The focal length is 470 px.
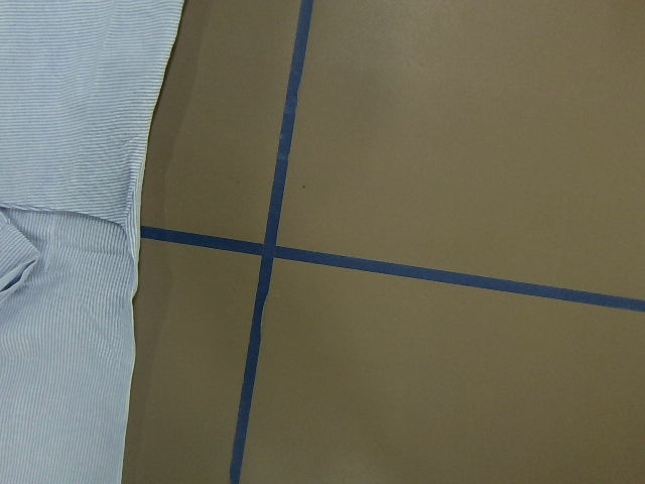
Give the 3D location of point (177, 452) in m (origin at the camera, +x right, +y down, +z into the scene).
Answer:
(-0.124, 0.180, 0.395)

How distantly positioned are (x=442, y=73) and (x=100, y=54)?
27.5cm

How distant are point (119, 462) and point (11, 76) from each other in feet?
1.08

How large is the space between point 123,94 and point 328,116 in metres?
0.16

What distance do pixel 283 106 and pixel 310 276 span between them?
142mm

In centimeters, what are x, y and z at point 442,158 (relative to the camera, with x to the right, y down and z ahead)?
(9.9, -6.8, 38.6)

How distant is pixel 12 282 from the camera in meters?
0.38

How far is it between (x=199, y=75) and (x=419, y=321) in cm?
27.2

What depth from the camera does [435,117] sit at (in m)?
0.38

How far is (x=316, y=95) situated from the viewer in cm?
38.0

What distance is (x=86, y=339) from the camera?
387 mm

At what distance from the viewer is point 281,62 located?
1.241 ft

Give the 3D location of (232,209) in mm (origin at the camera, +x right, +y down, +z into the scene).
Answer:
(-75, -26, 384)

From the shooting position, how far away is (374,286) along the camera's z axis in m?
0.39

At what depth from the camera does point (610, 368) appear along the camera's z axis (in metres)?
0.40

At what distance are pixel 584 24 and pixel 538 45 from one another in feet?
0.14

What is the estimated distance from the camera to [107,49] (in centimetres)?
36.8

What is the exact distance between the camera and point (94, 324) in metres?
0.39
